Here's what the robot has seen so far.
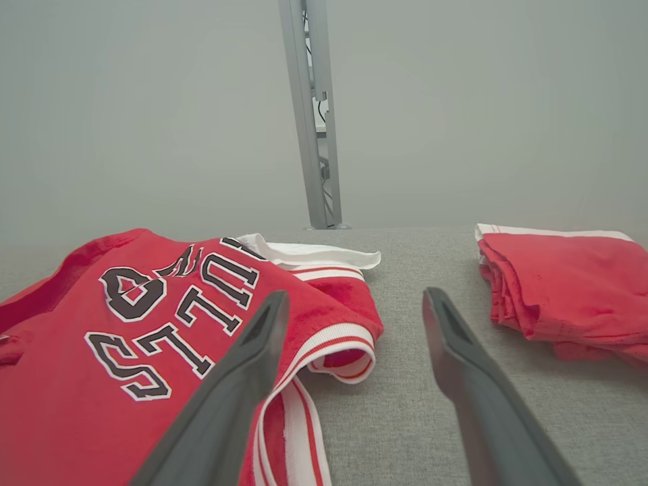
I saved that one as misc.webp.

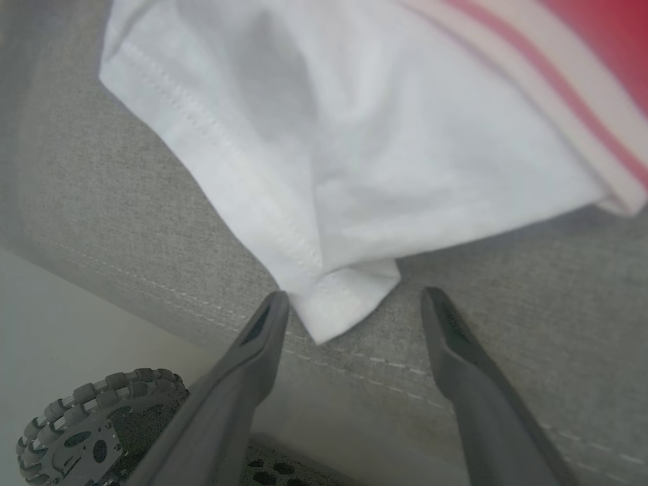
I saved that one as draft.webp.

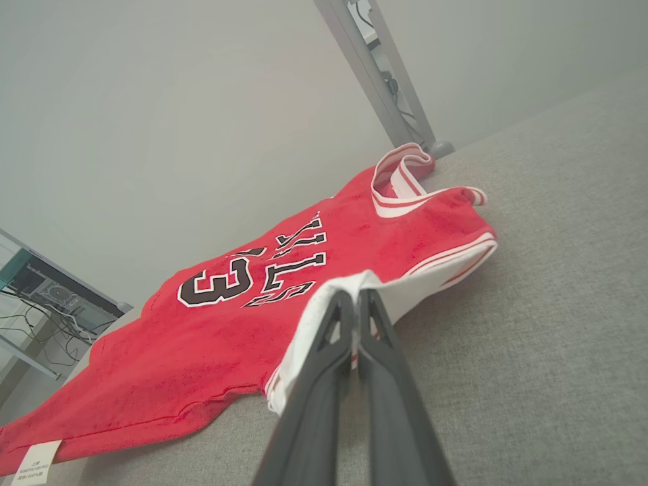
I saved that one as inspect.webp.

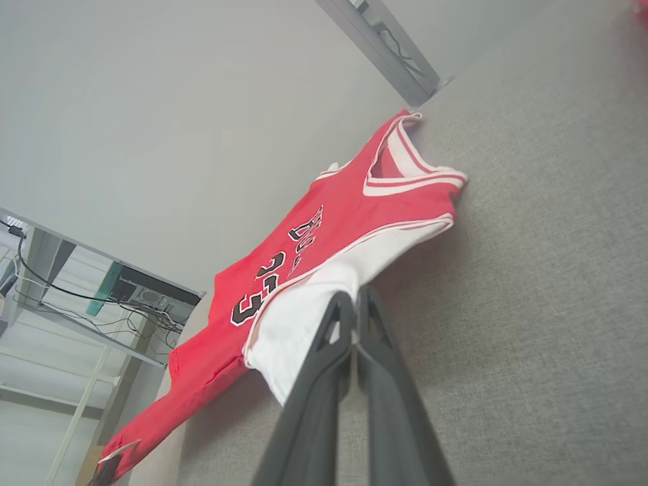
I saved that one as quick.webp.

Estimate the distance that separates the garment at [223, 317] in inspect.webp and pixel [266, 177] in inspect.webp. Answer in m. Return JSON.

{"value_m": 0.450}

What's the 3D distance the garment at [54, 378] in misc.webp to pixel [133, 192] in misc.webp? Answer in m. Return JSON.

{"value_m": 0.637}

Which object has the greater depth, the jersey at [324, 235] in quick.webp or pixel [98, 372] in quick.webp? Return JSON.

{"value": "pixel [98, 372] in quick.webp"}

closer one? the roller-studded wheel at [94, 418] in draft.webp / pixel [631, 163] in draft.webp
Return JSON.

{"value": "pixel [631, 163] in draft.webp"}

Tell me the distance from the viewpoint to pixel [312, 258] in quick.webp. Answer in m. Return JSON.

{"value_m": 0.301}

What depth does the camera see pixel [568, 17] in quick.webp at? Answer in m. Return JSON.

{"value_m": 0.256}

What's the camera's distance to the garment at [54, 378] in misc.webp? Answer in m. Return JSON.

{"value_m": 0.194}

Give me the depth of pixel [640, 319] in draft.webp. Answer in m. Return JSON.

{"value_m": 0.062}

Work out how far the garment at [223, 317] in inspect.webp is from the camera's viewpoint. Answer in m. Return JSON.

{"value_m": 0.282}

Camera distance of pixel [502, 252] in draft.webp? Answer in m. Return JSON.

{"value_m": 0.079}

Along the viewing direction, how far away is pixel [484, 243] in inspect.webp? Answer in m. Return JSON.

{"value_m": 0.163}

